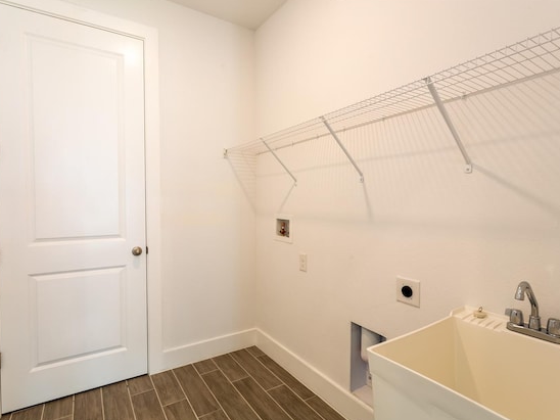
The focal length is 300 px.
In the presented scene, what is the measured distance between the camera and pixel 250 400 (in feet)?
6.17

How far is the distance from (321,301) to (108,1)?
2391 millimetres

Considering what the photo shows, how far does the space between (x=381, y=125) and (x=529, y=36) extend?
0.62 m

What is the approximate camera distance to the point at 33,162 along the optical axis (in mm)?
1801

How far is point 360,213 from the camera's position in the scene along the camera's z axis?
5.37 feet

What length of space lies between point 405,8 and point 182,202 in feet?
5.90

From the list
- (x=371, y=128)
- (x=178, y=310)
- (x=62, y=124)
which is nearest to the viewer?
(x=371, y=128)

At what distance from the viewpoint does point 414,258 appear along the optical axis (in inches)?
54.4

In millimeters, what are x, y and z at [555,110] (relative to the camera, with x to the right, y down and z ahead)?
(880, -317, 964)

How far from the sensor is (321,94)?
1876mm

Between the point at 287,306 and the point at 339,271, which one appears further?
the point at 287,306

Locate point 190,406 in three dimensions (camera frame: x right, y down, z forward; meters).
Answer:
(-0.54, 1.19, 1.83)

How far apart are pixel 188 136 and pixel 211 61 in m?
0.63

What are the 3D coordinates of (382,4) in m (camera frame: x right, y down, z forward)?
(0.50, -1.01, 1.49)

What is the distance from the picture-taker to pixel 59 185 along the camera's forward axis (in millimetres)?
1869

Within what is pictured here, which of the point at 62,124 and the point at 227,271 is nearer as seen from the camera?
the point at 62,124

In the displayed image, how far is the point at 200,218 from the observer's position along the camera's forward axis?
235 cm

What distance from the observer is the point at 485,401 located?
1047mm

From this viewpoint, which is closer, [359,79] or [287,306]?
[359,79]

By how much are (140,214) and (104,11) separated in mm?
1337

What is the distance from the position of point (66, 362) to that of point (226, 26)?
8.72 ft

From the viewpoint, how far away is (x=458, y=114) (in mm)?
1206

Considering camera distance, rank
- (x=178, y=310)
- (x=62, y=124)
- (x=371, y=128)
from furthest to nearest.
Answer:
(x=178, y=310) > (x=62, y=124) > (x=371, y=128)
